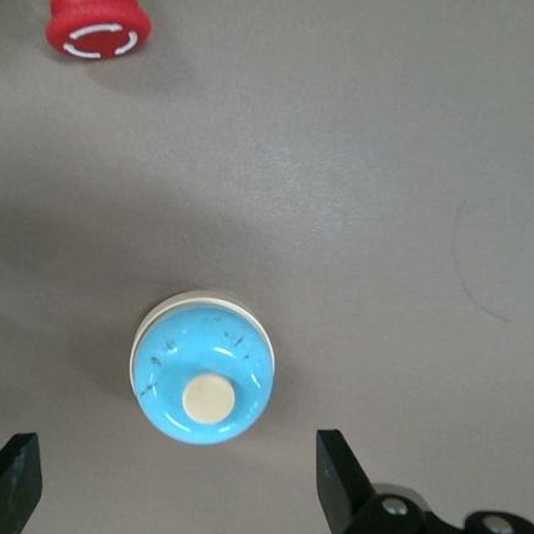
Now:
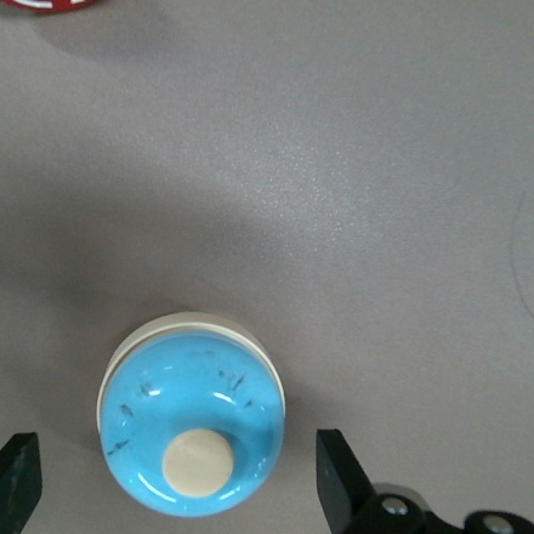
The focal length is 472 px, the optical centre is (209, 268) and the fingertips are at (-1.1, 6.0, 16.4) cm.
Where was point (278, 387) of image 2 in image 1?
[268, 346]
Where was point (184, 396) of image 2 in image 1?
[198, 350]
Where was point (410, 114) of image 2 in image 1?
[374, 138]
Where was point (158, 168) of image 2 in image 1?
[178, 178]
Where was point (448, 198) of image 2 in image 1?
[404, 203]
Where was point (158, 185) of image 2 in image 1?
[178, 191]
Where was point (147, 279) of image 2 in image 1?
[169, 265]
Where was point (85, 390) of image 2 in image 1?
[119, 350]
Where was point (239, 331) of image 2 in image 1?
[239, 305]
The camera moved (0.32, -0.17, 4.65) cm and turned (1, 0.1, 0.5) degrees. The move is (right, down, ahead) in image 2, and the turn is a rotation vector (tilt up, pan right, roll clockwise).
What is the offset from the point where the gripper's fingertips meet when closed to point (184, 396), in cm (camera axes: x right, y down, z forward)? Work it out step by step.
Same point in image 1: (198, 350)
Lens distortion: small
With the camera's turn undone = (198, 350) rotated by (-1, -0.1, -0.5) degrees = (198, 359)
Disparity in y = 359 − 396 = -37 px
Pixels from centre = 359 − 268 = 91 px
Depth = (focal length × move down − pixels from centre × move ahead) / disparity = (472 × (-0.17) − 91 × 4.65) / (-37) = (-80.24 − 423.15) / (-37) = -503.39 / (-37) = 13.6 cm
Right of the camera = (x − centre x) × depth / focal length = (184 − 209) × 13.6 / 472 = -0.7 cm
Down from the camera = (y − centre y) × depth / focal length = (396 − 268) × 13.6 / 472 = 3.7 cm
Offset = (right, down, depth) − fingertips = (-0.7, 3.7, 13.6) − (-1.1, 6.0, 16.4) = (0.4, -2.3, -2.8) cm
Between the fingers? no
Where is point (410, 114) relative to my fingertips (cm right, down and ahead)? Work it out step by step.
Same point in image 1: (374, 138)
Lens distortion: small
With the camera's turn undone = (374, 138) rotated by (-1, -0.1, -0.5) degrees = (371, 145)
Disparity in x = 371 − 410 = -39 px
Pixels from centre = 371 − 209 = 162 px
Depth = (focal length × move right − pixels from centre × move ahead) / disparity = (472 × 0.32 − 162 × 4.65) / (-39) = (151.04 − 753.3) / (-39) = -602.26 / (-39) = 15.4 cm
Right of the camera ≈ 6.7 cm
Down from the camera ≈ -5.1 cm
Offset = (right, down, depth) − fingertips = (6.7, -5.1, 15.4) − (-1.1, 6.0, 16.4) = (7.8, -11.1, -1.0) cm
Between the fingers? no
